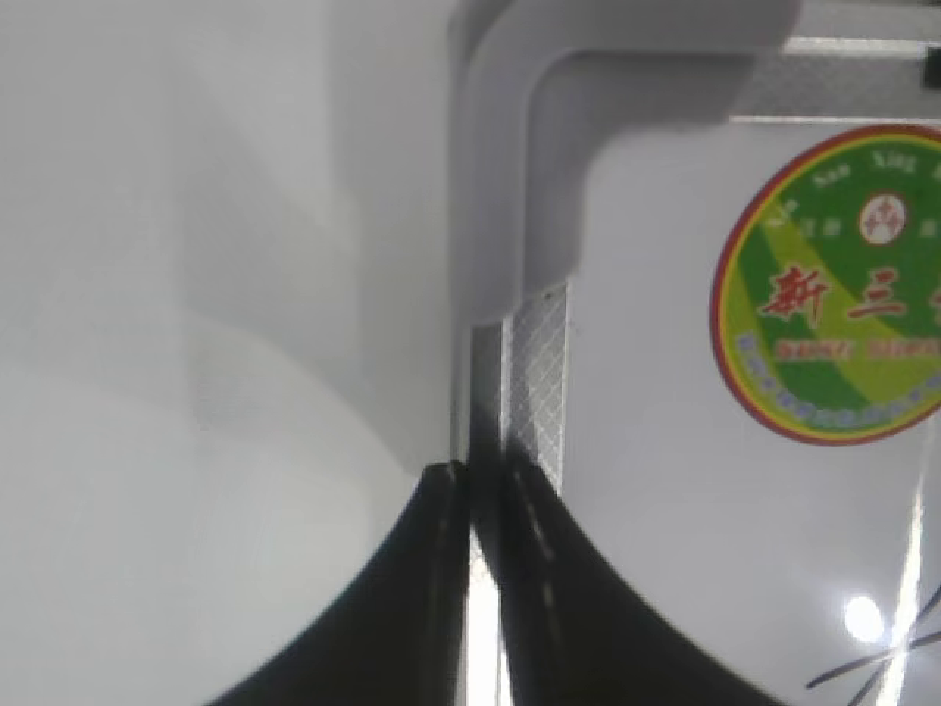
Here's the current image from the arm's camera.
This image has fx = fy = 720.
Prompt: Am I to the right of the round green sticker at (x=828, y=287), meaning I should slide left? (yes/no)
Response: No.

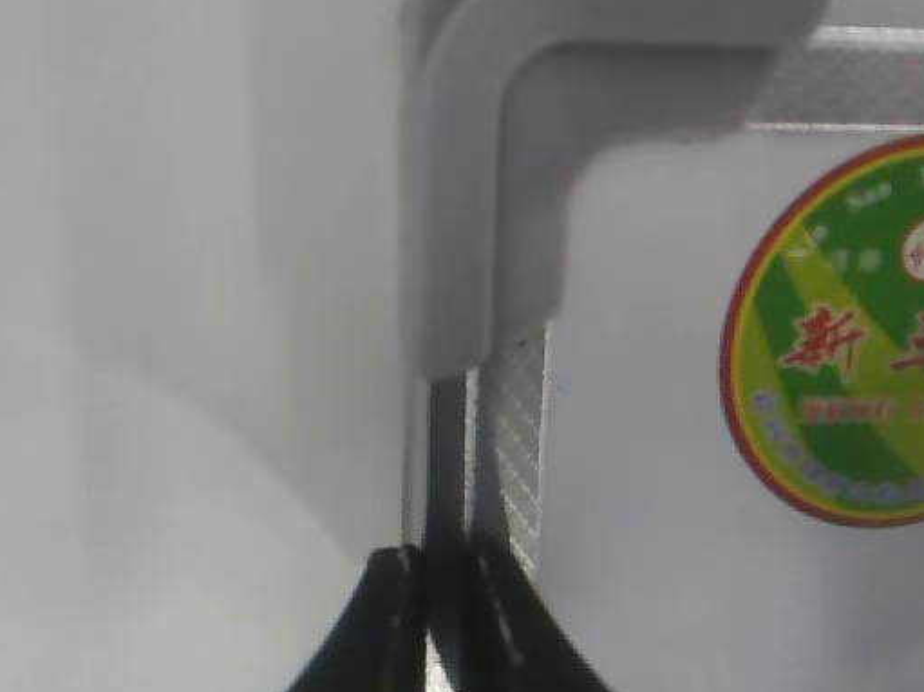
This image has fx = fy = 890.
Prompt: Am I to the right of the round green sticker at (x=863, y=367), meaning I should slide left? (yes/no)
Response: No.

